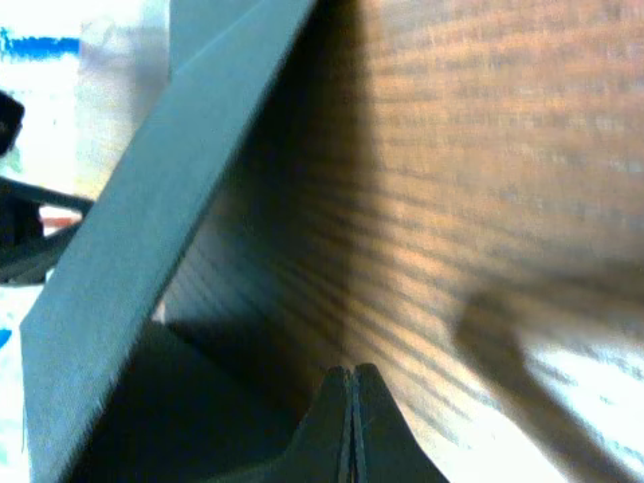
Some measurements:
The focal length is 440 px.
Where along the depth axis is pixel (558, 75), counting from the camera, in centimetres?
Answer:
8.4 cm.
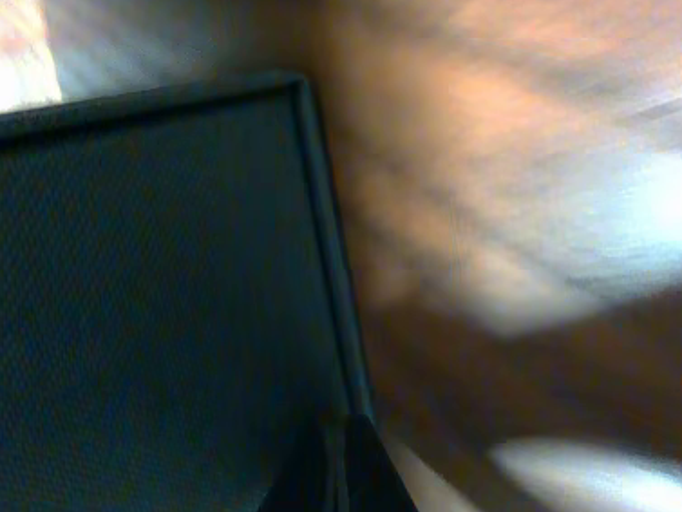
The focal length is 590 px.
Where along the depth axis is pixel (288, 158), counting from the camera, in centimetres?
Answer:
8.0 cm.
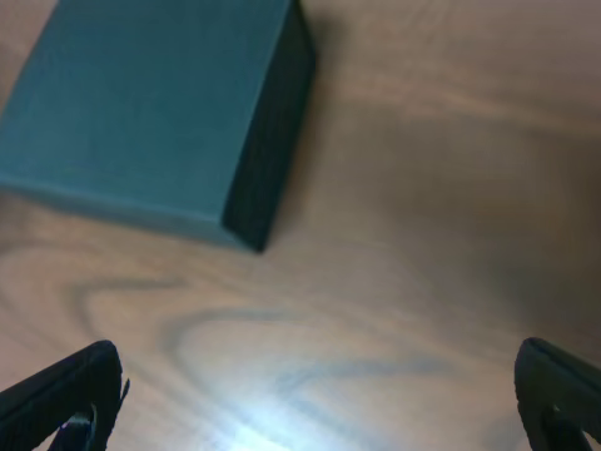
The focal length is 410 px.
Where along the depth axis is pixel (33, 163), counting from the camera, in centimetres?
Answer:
28.4 cm.
